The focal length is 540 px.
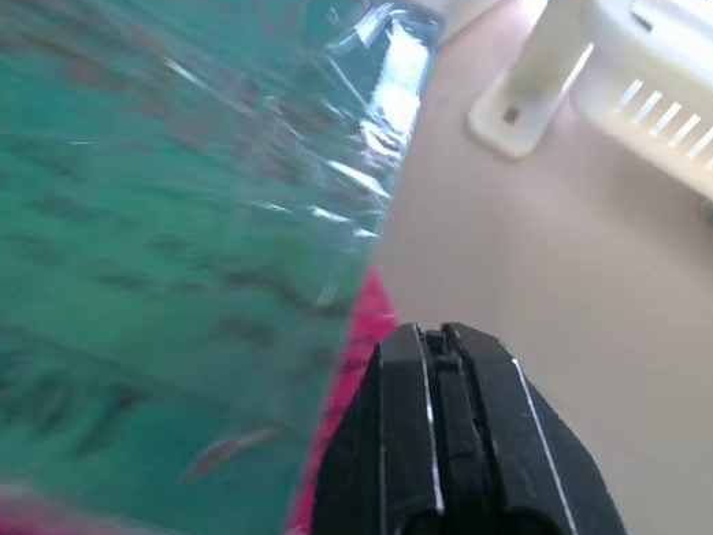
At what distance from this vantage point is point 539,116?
1.017 feet

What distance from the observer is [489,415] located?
64 millimetres

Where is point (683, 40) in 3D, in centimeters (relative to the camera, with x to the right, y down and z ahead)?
(21.6, -15.1, 35.1)

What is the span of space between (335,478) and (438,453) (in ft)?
0.041

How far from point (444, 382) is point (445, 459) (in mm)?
12

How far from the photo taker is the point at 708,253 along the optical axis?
0.286 metres

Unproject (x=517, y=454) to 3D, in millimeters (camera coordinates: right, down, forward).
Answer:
(18, 21, 60)

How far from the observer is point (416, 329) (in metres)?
0.085

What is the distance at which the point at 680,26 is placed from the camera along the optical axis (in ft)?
1.166

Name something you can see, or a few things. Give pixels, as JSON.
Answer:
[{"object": "book", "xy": [152, 233]}]

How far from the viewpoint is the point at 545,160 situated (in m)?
0.292

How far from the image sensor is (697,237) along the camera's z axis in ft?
0.958

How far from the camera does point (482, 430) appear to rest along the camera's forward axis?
64mm
